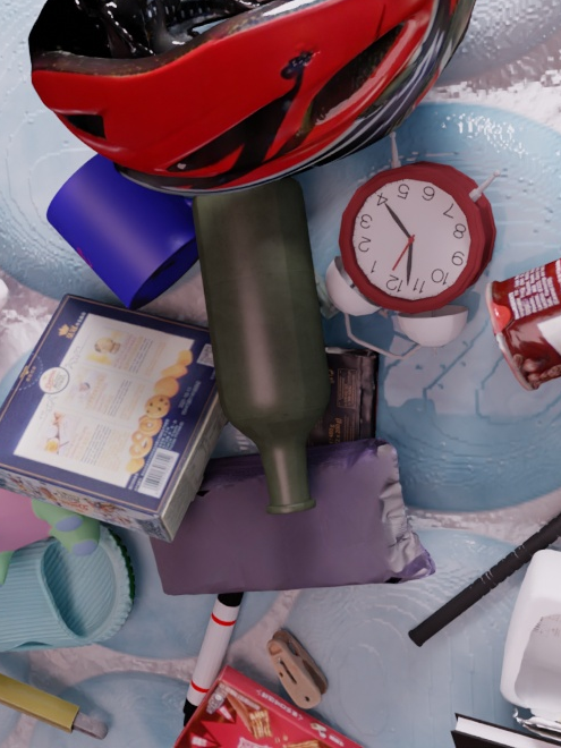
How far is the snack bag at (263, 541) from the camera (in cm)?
71.4
